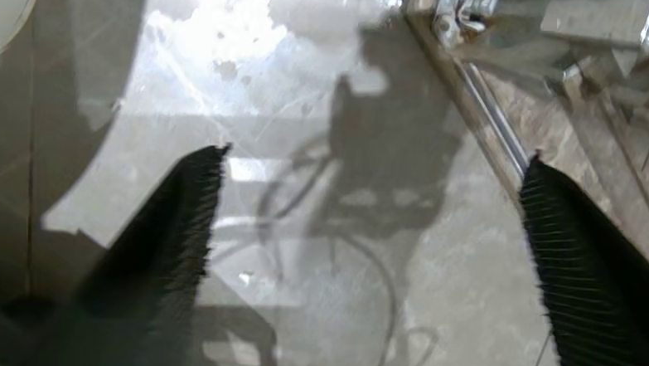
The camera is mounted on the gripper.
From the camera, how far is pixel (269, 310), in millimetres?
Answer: 604
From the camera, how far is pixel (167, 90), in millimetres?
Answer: 526
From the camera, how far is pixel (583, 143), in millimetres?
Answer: 531
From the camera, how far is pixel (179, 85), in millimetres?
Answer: 525
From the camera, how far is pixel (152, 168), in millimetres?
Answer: 547
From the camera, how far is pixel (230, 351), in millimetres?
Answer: 617
